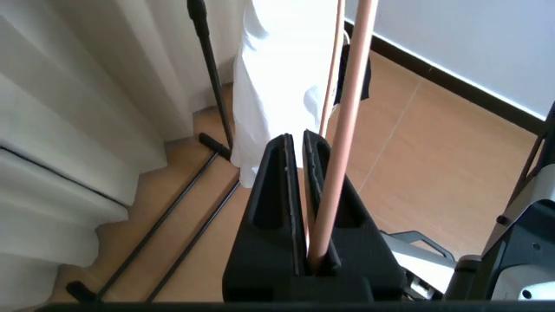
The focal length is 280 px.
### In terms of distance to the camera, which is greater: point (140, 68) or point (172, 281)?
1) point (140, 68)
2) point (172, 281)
2)

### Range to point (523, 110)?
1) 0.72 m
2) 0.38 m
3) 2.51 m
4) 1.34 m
4)

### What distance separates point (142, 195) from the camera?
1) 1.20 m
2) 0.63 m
1)

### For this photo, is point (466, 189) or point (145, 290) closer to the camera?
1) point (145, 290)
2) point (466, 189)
1)

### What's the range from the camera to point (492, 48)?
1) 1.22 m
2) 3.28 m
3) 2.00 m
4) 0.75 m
1)

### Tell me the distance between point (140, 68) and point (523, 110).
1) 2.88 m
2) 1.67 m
2)

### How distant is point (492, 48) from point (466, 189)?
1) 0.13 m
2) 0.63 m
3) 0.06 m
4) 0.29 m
2)

